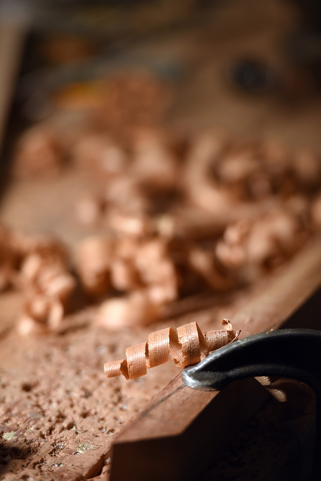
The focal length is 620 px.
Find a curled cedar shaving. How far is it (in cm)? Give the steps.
Location: (171, 347)
Endpoints: (104, 369), (239, 330)
Size in pixels = sqrt((239 - 104)^2 + (369 - 330)^2) = 141 px
Actual size ≈ 7.0 cm
Depth = focal length * actual size / size in pixels = 620 * 7.0 / 141 = 30.8 cm
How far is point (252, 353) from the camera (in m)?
0.292
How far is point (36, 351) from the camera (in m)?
0.407
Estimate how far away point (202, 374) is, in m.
0.291
